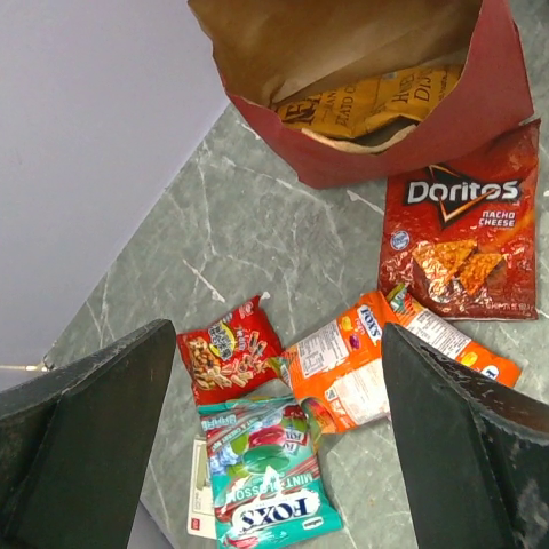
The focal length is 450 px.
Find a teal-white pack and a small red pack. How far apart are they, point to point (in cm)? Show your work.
Teal-white pack: pixel (267, 486), depth: about 49.5 cm
Small red pack: pixel (229, 349), depth: about 58.2 cm
Gap across the image: about 14.9 cm
Depth gap = 58.2 - 49.5 = 8.7 cm
Straight-line distance = sqrt(gap across the image^2 + depth gap^2) = sqrt(14.9^2 + 8.7^2) = 17.3 cm
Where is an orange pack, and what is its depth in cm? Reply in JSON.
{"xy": [352, 366], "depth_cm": 48.8}
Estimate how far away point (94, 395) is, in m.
0.093
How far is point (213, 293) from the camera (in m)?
0.650
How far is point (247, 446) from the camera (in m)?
0.507
